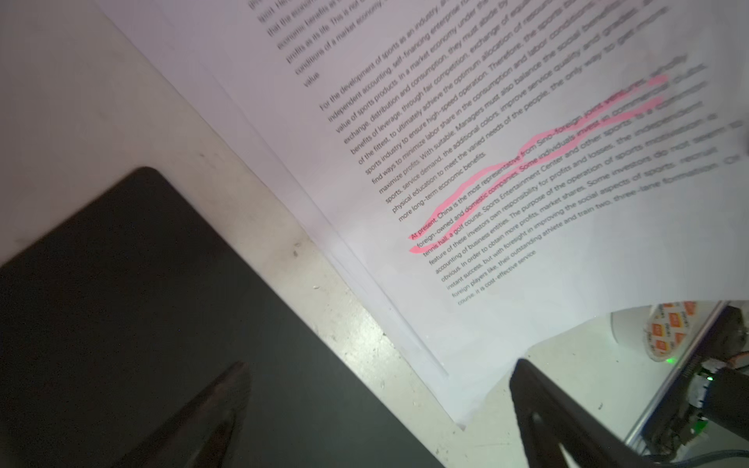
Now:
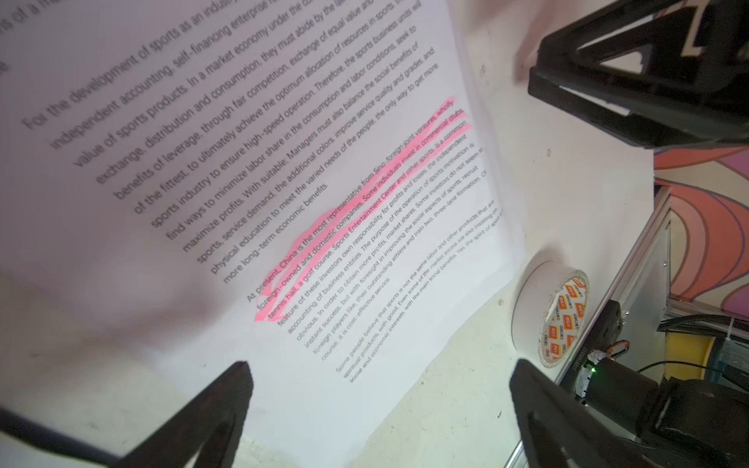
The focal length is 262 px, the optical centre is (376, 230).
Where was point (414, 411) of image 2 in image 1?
hidden
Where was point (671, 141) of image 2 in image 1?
out of view
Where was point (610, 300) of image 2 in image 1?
[728, 306]
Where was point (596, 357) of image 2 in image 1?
[714, 366]
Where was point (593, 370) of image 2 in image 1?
[711, 379]
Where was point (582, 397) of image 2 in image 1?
[698, 407]
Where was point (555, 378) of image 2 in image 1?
[662, 383]
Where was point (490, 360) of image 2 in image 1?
[591, 348]
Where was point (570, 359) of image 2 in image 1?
[680, 365]
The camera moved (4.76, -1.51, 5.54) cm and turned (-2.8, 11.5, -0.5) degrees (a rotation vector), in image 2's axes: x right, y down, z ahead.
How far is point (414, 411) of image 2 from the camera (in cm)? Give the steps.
Same point in image 1: hidden, so can't triangulate
Depth ≈ 19.2 cm
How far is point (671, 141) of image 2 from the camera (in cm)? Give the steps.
Same point in image 1: out of view, so can't triangulate
Depth ≈ 14.5 cm
